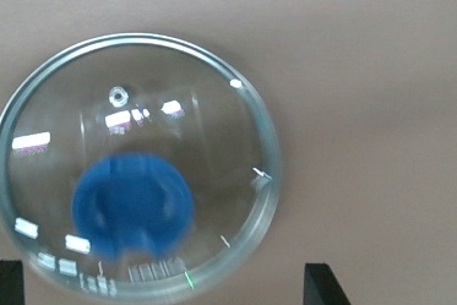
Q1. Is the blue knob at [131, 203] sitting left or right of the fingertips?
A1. left

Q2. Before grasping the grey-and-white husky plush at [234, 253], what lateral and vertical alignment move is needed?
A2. not in this picture

